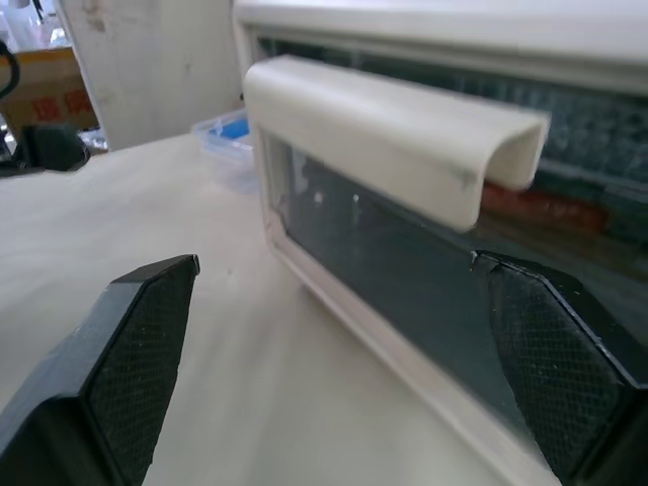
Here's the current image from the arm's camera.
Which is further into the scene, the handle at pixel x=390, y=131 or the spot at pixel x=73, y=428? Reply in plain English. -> Ranking the handle at pixel x=390, y=131 and the spot at pixel x=73, y=428 by depth, the farther comes out as the handle at pixel x=390, y=131.
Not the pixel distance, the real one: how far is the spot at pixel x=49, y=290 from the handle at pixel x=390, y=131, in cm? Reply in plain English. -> In the real scene, the spot at pixel x=49, y=290 and the handle at pixel x=390, y=131 are separated by 33.0 centimetres, point to point.
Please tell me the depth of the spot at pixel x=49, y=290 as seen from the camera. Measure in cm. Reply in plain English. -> The distance between the lens and the spot at pixel x=49, y=290 is 33.1 centimetres.
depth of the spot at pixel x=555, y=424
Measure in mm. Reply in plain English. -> The spot at pixel x=555, y=424 is at a depth of 69 millimetres.
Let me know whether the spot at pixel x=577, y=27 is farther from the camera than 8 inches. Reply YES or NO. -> NO
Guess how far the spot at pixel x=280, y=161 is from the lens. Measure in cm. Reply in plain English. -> The depth of the spot at pixel x=280, y=161 is 26.9 centimetres.
